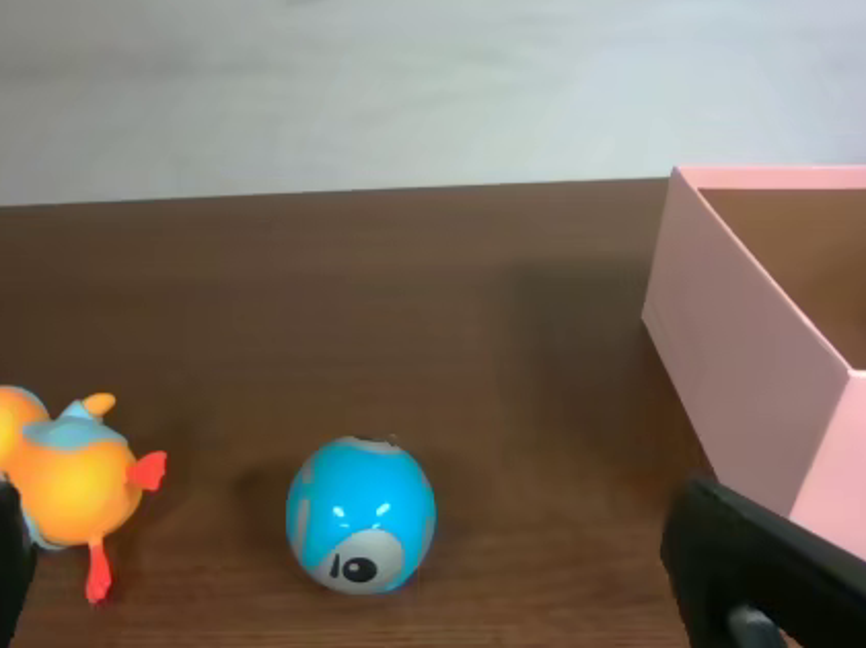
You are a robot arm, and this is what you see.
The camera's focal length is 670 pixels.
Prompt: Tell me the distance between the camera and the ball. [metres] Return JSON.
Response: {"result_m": 0.244}

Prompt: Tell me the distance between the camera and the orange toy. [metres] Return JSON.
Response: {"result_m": 0.273}

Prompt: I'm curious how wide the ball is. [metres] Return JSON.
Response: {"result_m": 0.056}

